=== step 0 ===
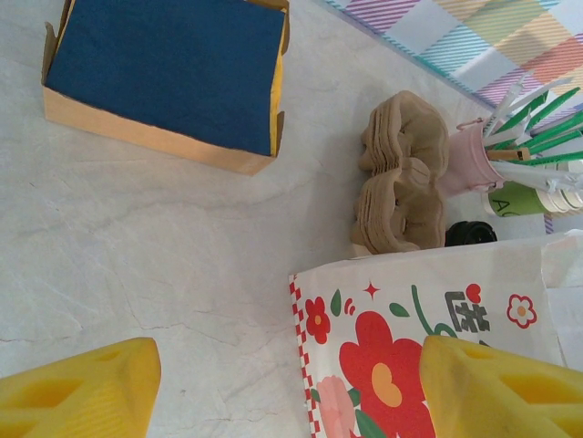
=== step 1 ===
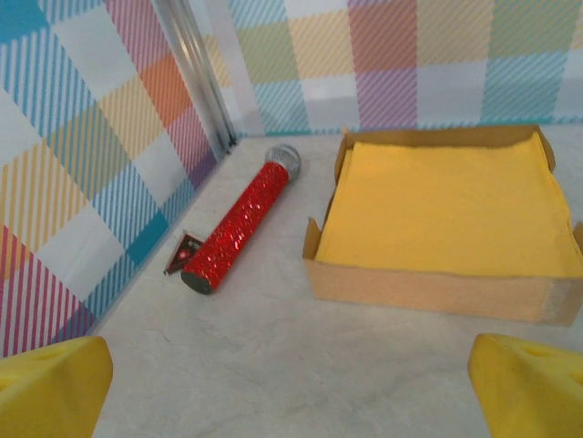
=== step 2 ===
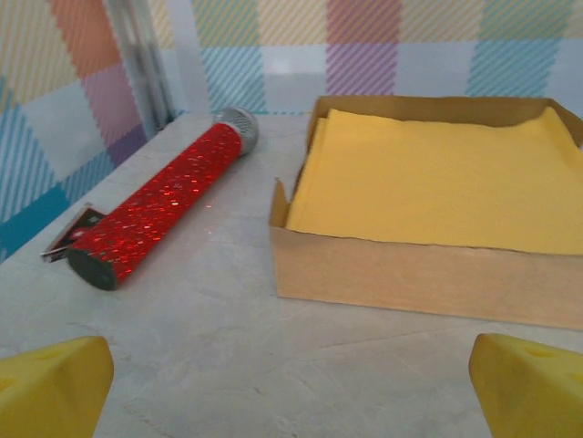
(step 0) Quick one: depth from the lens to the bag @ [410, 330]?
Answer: It's about 25.9 centimetres away.
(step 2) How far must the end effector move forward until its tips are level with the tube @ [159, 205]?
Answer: I'd say 17.5 centimetres.
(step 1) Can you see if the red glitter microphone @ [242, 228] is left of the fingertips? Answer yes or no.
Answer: Yes.
